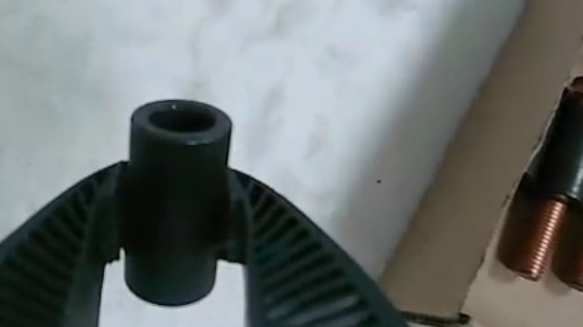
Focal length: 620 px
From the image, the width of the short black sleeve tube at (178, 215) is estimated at 2.2 cm.
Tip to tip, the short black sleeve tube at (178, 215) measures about 4.2 cm.
